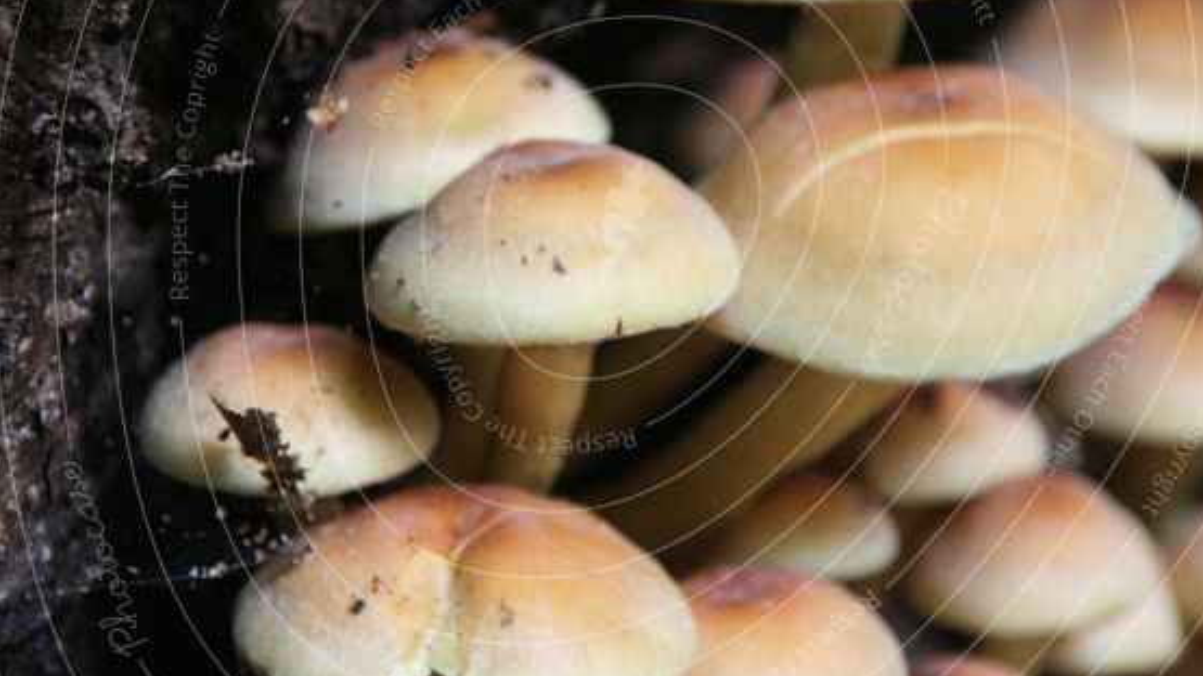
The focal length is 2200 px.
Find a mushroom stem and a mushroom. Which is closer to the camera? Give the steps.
Mushroom stem: at (742, 449), depth ~ 19.8 cm
Mushroom: at (907, 265), depth ~ 17.7 cm
Depths: 17.7 < 19.8
Closer: mushroom
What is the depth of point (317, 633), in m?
0.171
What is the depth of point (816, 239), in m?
0.180
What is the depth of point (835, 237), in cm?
17.9
